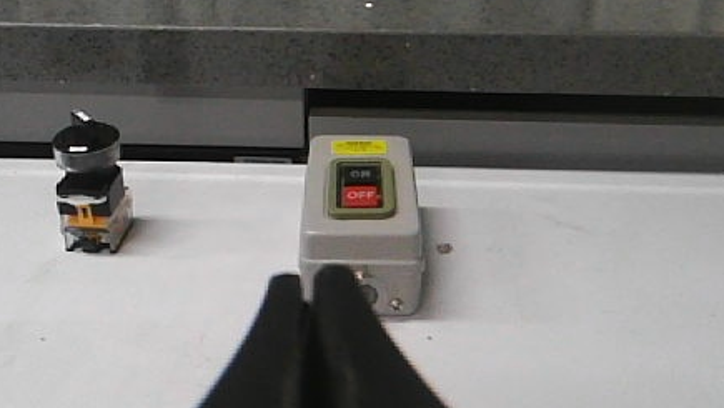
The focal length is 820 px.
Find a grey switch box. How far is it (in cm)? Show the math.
Location: (360, 202)
Edge pixels: (302, 225), (420, 225)
Size in pixels = 420 − 302 = 118 px
Physical size ≈ 5.5 cm
Depth = focal length × physical size ÷ size in pixels = 820 × 5.5 ÷ 118 = 38.2 cm
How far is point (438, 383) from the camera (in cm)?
35.9
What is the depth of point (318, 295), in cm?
10.3
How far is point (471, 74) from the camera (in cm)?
49.3
